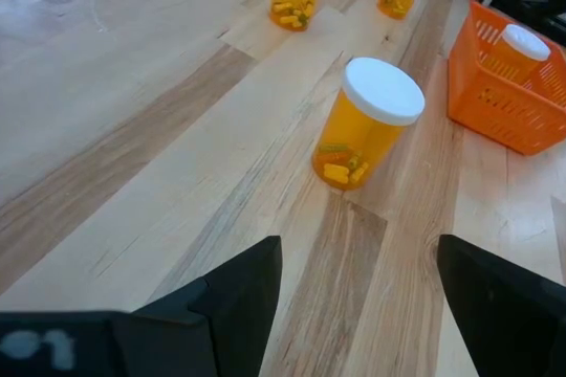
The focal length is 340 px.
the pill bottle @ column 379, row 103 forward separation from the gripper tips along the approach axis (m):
0.071
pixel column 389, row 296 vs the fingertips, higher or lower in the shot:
lower
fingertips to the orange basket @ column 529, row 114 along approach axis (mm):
192
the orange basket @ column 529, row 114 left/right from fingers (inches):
right 6.1
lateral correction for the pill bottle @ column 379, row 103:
right
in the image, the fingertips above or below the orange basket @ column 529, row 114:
below
